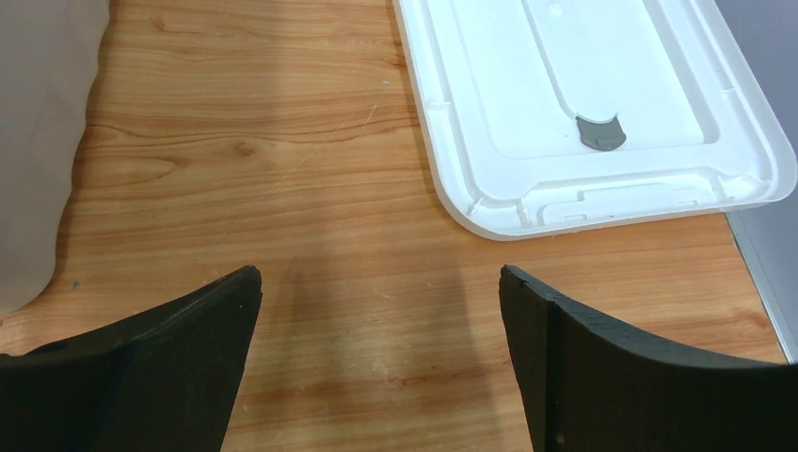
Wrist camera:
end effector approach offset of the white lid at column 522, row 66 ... 14.4 centimetres
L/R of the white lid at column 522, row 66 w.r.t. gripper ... right
